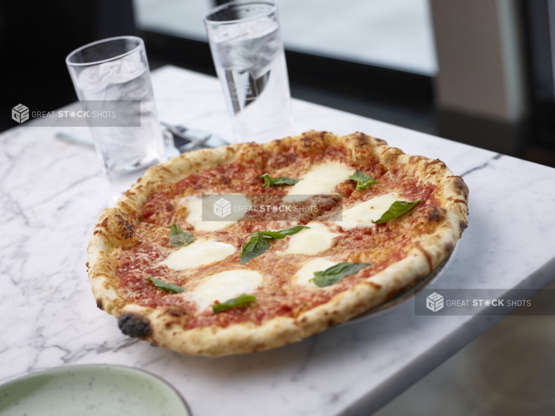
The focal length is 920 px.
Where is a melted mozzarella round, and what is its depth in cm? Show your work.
Pixel: (198, 254)
Endpoints: (160, 263), (234, 246)
Apparent span = sqrt((234 - 160)^2 + (263 - 246)^2) = 76 px
Real span ≈ 5.9 cm
Distance = focal length * real span / apparent span = 920 * 5.9 / 76 = 71.4 cm
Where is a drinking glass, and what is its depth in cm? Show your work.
Pixel: (120, 91)
Endpoints: (103, 39), (136, 178)
Apparent span = sqrt((136 - 103)^2 + (178 - 39)^2) = 143 px
Real span ≈ 13.4 cm
Distance = focal length * real span / apparent span = 920 * 13.4 / 143 = 86.2 cm
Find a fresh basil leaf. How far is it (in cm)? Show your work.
Pixel: (264, 242)
Endpoints: (241, 253), (305, 225)
Apparent span = sqrt((305 - 241)^2 + (253 - 225)^2) = 70 px
Real span ≈ 5.5 cm
Distance = focal length * real span / apparent span = 920 * 5.5 / 70 = 72.3 cm
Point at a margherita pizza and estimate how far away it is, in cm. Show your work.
Pixel: (271, 247)
Endpoints: (90, 280), (465, 197)
Apparent span = sqrt((465 - 90)^2 + (280 - 197)^2) = 384 px
Real span ≈ 29.7 cm
Distance = focal length * real span / apparent span = 920 * 29.7 / 384 = 71.2 cm
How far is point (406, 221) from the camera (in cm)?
70.3
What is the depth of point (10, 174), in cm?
98.6
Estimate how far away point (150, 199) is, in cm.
81.0
